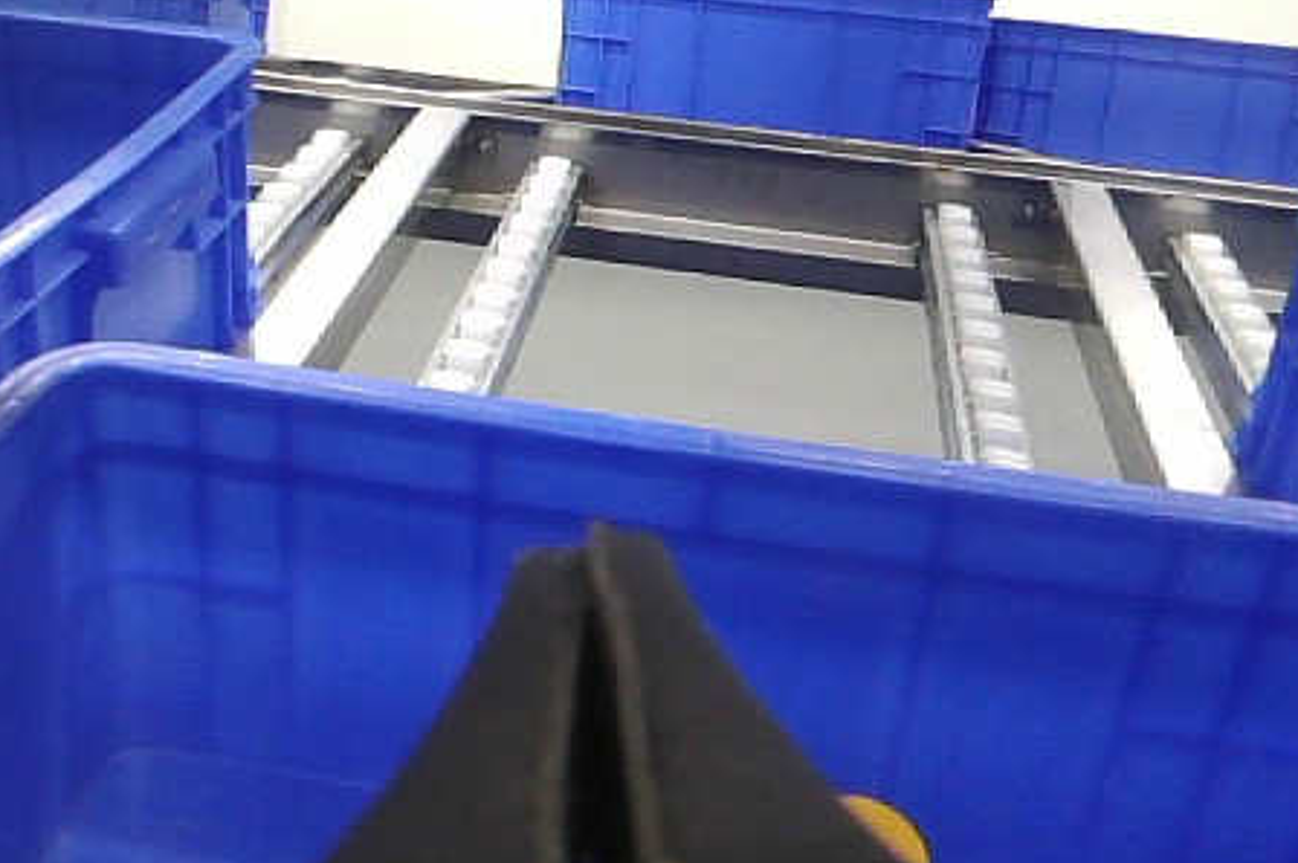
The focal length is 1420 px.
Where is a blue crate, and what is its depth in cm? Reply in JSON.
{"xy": [664, 39], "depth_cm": 149.1}
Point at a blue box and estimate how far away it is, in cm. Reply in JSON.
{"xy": [70, 705], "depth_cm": 47.6}
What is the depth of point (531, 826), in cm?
7.5
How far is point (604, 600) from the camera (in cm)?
10.0
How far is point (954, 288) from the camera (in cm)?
96.5
